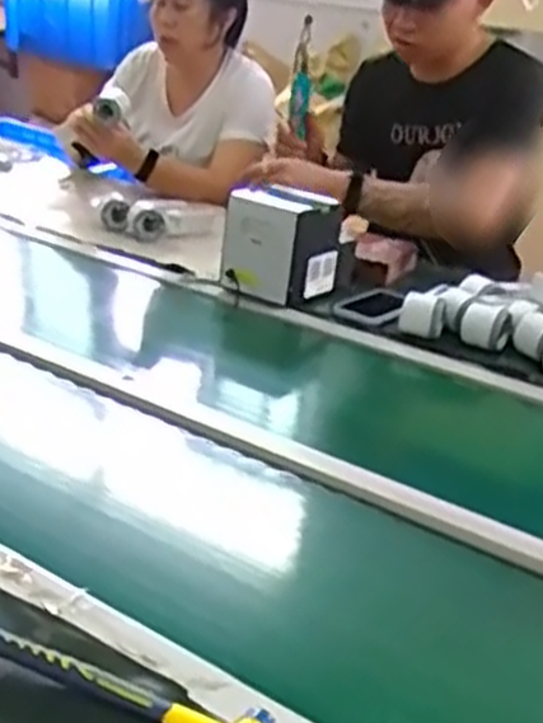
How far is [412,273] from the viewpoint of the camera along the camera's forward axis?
166.6 centimetres

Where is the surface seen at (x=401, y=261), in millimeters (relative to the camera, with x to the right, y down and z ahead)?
(211, -164, 1625)

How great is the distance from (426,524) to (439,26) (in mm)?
1003

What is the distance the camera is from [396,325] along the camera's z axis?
55.48 inches

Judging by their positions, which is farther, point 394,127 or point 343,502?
point 394,127

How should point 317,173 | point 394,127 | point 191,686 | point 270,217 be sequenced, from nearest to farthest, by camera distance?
point 191,686 → point 270,217 → point 317,173 → point 394,127

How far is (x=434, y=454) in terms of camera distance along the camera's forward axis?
214.3cm

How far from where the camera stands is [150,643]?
0.74 metres

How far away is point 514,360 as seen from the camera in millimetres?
1325

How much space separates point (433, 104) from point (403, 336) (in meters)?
0.61

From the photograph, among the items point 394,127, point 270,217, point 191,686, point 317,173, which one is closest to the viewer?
point 191,686

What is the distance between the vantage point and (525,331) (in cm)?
132.6

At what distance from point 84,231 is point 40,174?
365 millimetres

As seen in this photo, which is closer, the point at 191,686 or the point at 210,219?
the point at 191,686

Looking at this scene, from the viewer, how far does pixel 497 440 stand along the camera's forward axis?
214.4cm

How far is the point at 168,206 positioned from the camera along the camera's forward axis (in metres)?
1.73

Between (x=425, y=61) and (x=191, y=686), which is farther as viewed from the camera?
(x=425, y=61)

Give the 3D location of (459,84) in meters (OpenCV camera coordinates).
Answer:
(0.333, -0.492, 1.780)

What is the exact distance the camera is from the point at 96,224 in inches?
67.82

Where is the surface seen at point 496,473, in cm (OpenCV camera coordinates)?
(50.5, 25.3, 222.8)

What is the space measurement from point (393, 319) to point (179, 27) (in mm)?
874

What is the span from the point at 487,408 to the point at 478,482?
28.6 centimetres

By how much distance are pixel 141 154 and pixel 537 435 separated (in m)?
1.05
